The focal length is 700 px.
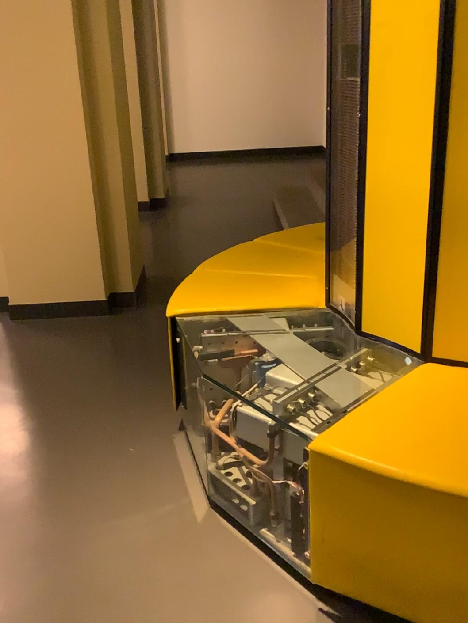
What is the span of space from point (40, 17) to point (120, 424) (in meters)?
2.05

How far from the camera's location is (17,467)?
8.34 feet

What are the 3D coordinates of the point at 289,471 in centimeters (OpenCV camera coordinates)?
(15, 44, 195)

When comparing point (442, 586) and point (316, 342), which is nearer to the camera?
point (442, 586)

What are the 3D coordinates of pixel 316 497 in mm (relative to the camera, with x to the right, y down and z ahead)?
(205, 466, 1773)

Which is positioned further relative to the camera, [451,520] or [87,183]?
[87,183]

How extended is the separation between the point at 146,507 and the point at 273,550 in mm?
469

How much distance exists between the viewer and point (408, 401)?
1.86 m

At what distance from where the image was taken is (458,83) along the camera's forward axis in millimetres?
1838

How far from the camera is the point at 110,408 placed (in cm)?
296

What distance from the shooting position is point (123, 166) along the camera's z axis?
4.20m

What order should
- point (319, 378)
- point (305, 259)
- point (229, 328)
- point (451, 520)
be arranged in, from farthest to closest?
point (305, 259)
point (229, 328)
point (319, 378)
point (451, 520)

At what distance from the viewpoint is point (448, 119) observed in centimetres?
189

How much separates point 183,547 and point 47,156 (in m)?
2.30

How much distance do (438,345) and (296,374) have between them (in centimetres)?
43

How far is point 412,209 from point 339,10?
688mm

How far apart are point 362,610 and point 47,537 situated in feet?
3.18

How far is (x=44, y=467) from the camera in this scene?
254cm

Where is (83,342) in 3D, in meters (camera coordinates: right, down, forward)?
(-0.78, 0.16, 3.62)

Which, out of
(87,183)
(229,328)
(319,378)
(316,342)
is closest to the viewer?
(319,378)

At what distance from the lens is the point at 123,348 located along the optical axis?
3.53 meters

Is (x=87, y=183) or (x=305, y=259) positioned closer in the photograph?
(x=305, y=259)

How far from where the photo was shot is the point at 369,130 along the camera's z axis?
2091 mm
